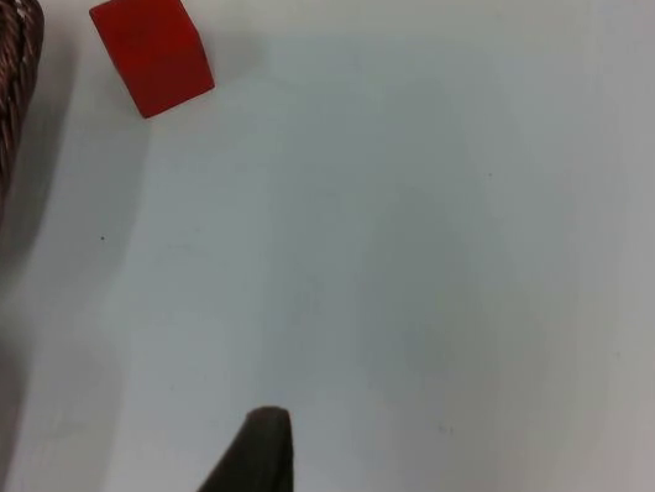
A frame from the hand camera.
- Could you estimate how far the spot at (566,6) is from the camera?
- 19.1 inches.
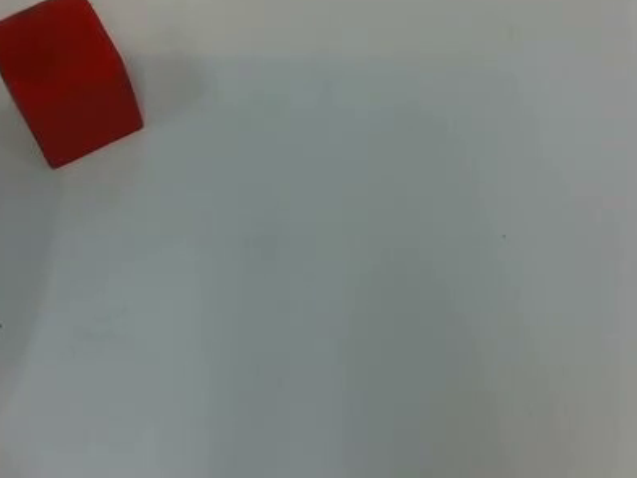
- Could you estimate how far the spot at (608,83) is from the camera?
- 19.1 inches.
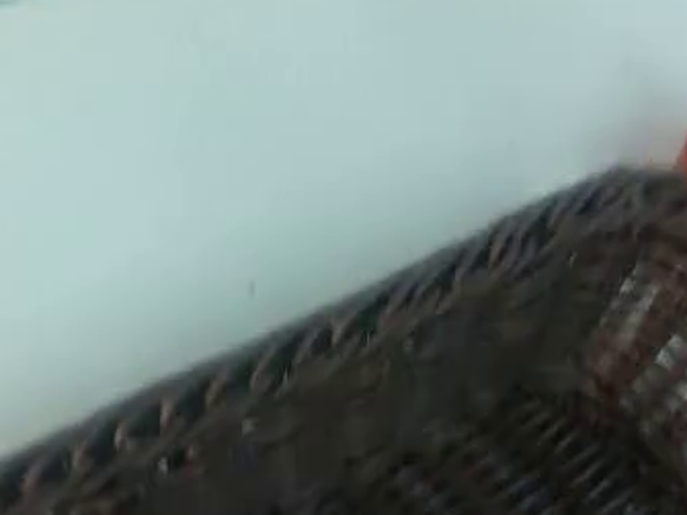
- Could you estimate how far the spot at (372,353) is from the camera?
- 12.0 inches.
